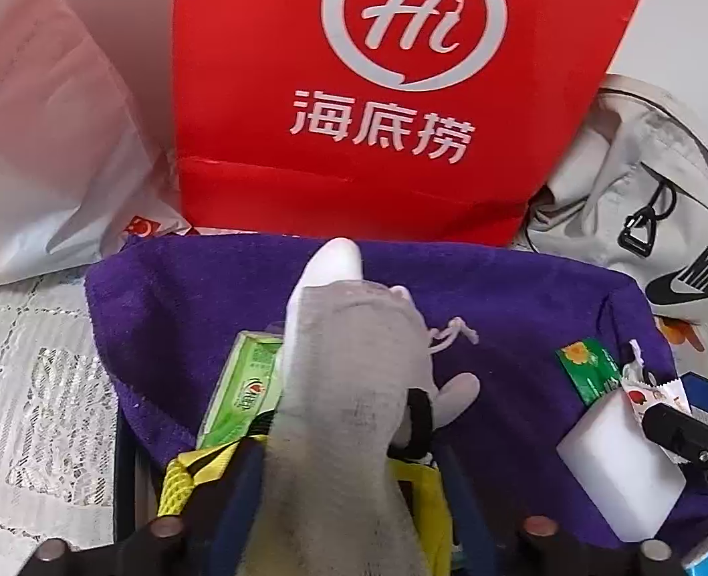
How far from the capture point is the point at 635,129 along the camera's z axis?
223 mm

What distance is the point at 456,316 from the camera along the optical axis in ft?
0.80

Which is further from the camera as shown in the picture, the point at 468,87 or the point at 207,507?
the point at 468,87

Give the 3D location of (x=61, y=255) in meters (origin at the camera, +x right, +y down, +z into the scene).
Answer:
(-0.158, -0.023, 0.182)

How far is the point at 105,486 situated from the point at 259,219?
0.578 feet

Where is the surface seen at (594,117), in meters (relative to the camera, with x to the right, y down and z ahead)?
(0.171, -0.129, 0.243)

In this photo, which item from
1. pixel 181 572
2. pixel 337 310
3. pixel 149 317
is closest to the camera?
pixel 181 572

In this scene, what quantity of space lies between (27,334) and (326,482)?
0.19m

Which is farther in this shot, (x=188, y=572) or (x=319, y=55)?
(x=319, y=55)

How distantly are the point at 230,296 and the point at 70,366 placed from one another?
9.5 centimetres

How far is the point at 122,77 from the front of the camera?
186mm

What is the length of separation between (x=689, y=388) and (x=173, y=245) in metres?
0.30

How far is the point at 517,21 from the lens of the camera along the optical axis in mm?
157

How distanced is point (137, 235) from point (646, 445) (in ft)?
1.04

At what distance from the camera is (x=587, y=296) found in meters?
0.26

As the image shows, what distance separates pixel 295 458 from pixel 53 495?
13.0cm

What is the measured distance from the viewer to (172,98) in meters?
0.19

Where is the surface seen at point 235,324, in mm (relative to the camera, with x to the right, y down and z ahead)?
(-60, 17, 201)

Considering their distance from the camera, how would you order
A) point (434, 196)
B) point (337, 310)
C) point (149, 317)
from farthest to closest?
point (434, 196) → point (149, 317) → point (337, 310)

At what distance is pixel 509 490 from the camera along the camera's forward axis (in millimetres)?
181

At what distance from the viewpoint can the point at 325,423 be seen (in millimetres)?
109

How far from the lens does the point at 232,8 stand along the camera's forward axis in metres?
0.15

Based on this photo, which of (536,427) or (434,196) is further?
(434,196)
